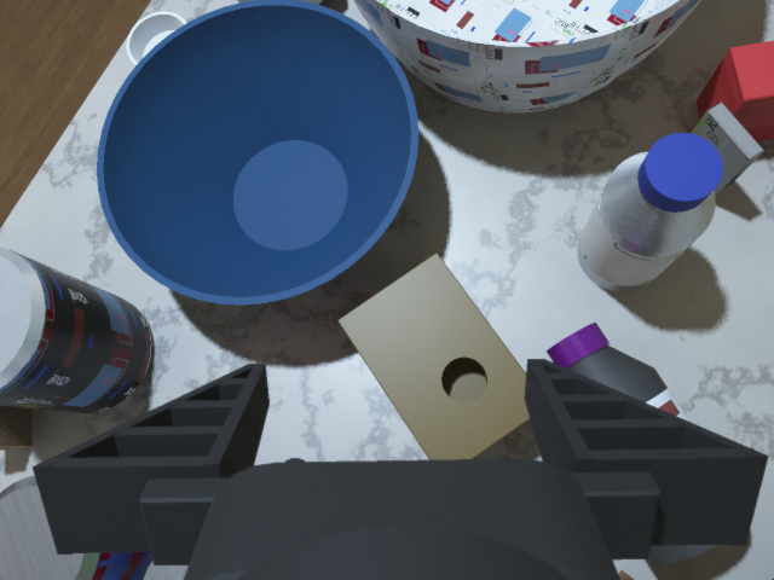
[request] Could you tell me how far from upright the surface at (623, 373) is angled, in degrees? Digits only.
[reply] 54
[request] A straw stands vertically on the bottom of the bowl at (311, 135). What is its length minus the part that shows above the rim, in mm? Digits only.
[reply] 71
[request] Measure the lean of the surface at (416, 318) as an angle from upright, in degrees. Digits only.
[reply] 90
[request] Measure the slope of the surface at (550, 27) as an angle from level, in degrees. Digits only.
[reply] 0
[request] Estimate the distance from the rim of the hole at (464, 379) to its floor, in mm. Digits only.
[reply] 19
